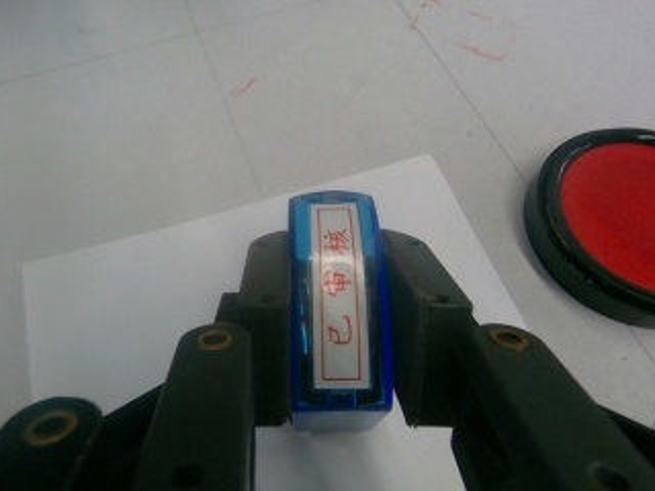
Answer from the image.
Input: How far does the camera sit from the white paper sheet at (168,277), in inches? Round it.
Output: 6 inches
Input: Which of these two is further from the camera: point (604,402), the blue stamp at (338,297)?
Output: Point (604,402)
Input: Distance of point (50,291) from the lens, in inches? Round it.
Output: 5 inches
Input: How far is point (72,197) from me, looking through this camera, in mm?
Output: 155 millimetres
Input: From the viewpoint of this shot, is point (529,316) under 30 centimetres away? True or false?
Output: True
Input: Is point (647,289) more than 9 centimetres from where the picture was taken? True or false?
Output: True
